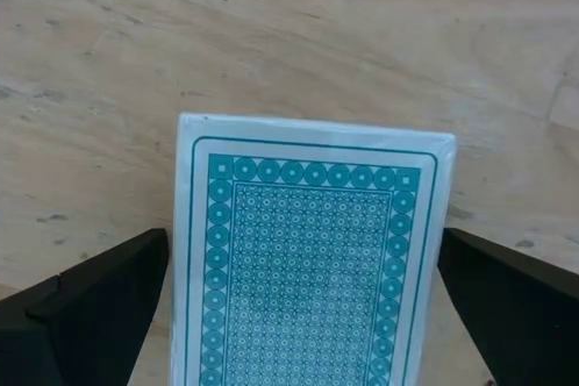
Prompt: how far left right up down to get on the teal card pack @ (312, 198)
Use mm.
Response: Right: 1 mm; up: 19 mm.

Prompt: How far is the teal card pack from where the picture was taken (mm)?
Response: ~93 mm.

